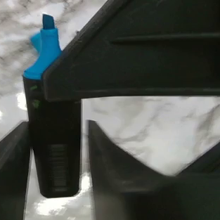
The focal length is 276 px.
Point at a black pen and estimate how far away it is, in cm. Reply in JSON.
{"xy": [54, 132], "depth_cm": 13.6}
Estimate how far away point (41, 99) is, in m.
0.129
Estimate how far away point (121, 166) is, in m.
0.084
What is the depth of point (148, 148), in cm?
39.5
